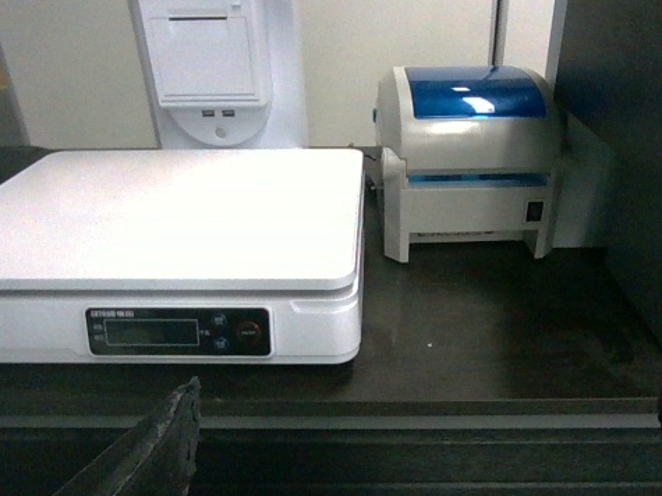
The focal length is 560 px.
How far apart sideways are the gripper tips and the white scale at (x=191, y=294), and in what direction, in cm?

13.5 cm left, approximately.

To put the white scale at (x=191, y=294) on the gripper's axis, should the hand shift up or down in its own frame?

In gripper coordinates, pointing straight at the white scale at (x=191, y=294) requires the gripper to move down.

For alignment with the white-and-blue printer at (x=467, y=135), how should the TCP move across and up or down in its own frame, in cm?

It's 7.3 cm right and 7.7 cm down in the gripper's frame.

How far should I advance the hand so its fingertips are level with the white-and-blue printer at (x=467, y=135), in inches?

The white-and-blue printer at (x=467, y=135): 16.8 in.

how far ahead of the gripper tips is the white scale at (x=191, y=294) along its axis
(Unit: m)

That'd be 0.246 m.

